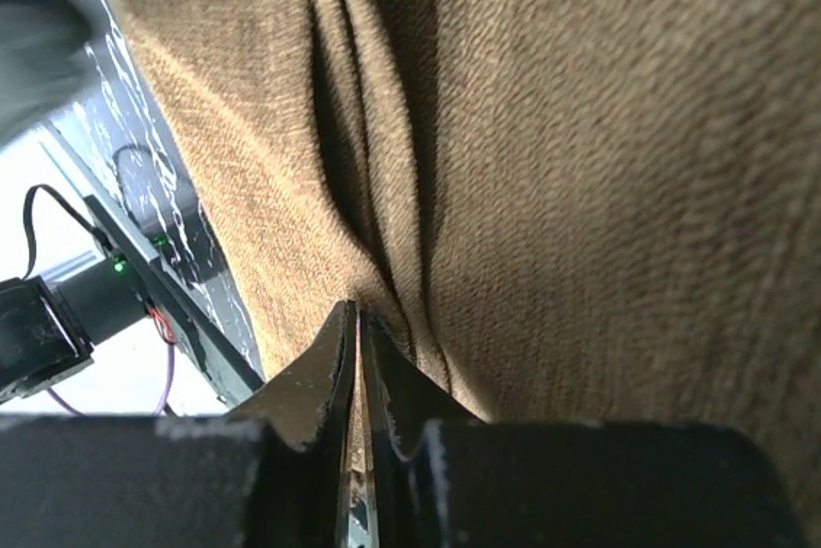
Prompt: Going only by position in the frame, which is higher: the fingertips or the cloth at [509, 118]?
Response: The cloth at [509, 118].

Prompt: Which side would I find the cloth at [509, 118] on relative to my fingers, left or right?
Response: Right.

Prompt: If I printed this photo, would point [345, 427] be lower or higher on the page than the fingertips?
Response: Lower.

